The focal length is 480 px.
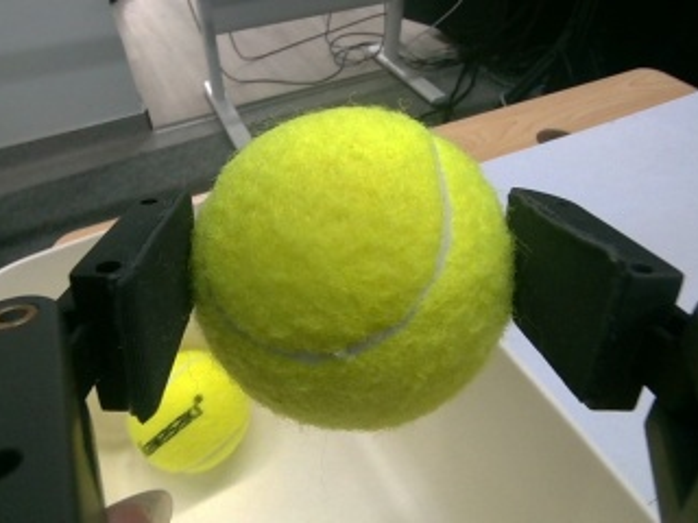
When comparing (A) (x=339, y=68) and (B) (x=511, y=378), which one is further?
(A) (x=339, y=68)

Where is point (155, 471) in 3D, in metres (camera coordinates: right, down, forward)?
(-0.115, 0.125, 0.272)

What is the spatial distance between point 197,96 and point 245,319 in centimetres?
199.0

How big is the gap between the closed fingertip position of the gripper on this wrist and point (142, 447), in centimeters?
19.7

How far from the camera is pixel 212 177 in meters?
1.511

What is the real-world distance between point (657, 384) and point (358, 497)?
0.739ft

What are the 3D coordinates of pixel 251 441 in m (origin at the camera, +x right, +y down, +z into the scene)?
(-0.060, 0.111, 0.288)

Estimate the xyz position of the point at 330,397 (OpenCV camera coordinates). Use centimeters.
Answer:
(-0.3, 2.2, 7.5)

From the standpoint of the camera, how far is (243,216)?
7.3cm

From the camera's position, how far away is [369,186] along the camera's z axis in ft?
0.228

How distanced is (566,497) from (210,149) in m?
1.619

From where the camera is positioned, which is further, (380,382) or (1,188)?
(1,188)

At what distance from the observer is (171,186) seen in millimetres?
1472

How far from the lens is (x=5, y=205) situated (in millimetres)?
1375

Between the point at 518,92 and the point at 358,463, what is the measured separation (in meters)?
1.595

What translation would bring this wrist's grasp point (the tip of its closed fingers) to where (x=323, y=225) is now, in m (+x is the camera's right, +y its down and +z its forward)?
(-0.001, -0.001, -0.040)

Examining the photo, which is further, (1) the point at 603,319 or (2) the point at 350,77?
(2) the point at 350,77

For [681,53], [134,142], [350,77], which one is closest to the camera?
[681,53]

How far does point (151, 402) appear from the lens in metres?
0.081

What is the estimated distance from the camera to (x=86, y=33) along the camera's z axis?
1392 millimetres

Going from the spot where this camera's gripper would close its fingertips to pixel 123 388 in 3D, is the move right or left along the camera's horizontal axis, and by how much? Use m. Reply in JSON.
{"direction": "left", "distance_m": 0.035}

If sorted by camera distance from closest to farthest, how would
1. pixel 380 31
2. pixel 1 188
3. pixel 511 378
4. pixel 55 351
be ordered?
pixel 55 351 < pixel 511 378 < pixel 1 188 < pixel 380 31

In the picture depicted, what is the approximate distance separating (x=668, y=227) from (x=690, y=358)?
1.428ft

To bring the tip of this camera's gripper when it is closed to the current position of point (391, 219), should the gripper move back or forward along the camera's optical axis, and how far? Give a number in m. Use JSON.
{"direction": "back", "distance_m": 0.039}

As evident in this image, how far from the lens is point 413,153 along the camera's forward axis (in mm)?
74

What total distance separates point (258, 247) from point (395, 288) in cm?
2.1

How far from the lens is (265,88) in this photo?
1918mm
